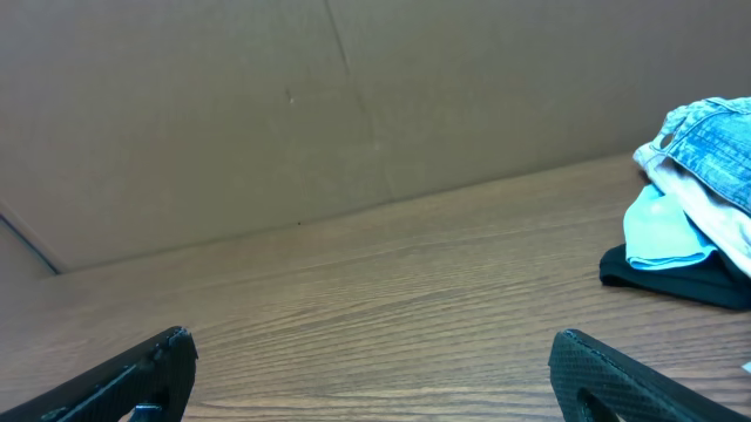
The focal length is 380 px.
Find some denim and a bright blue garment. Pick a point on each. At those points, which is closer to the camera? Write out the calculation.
Denim: pixel (708, 124), depth ≈ 35.2 cm
Bright blue garment: pixel (665, 244), depth ≈ 31.9 cm
Compare the depths: 31.9 < 35.2
Answer: bright blue garment
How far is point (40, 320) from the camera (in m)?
0.69
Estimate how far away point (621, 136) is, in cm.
55.5
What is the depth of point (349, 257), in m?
0.54
